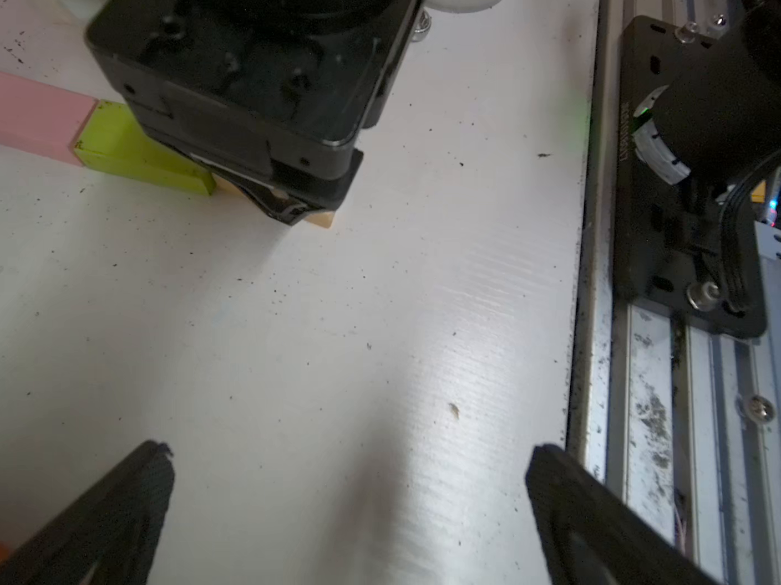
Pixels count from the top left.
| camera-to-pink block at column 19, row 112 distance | 17.2 cm |
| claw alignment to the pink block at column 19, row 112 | left by 15.4 cm / up by 6.4 cm |
